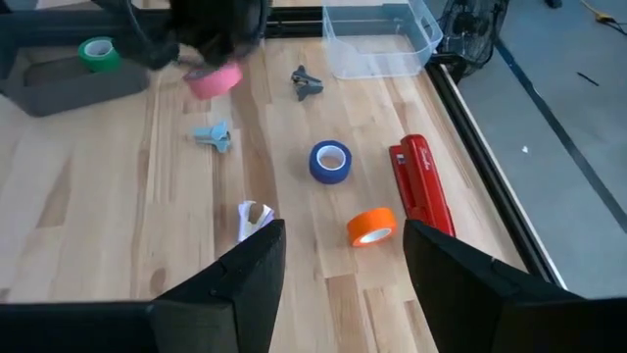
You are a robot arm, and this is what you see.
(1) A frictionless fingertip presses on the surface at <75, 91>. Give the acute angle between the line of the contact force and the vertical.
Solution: Approximately 88 deg
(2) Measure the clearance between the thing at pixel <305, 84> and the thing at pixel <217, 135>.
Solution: Approximately 5in
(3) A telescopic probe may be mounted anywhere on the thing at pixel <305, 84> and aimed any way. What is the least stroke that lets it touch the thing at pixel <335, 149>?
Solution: Approximately 4in
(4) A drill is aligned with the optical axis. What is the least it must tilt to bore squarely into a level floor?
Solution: Approximately 31 deg
